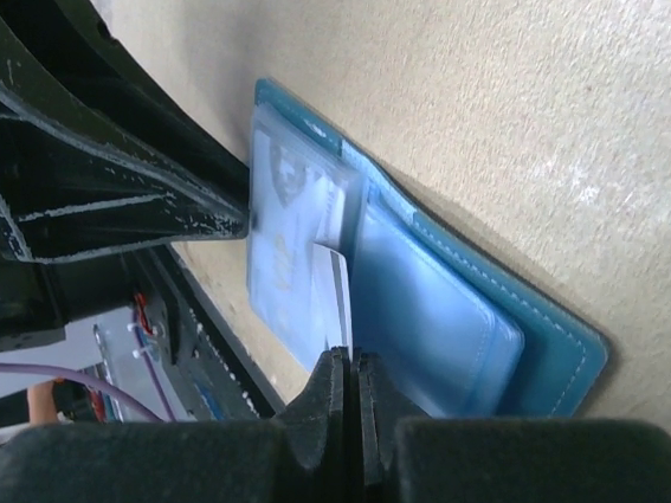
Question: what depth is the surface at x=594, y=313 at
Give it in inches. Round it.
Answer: It's roughly 4 inches from the lens.

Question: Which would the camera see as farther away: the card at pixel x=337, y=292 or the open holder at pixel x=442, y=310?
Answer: the card

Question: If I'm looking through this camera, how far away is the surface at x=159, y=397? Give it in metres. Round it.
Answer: Close to 0.53 metres.

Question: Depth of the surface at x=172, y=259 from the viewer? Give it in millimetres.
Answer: 401 millimetres, roughly.

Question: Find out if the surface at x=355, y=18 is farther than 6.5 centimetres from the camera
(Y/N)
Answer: Y.

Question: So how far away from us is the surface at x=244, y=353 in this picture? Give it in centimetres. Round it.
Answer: Approximately 32 centimetres.

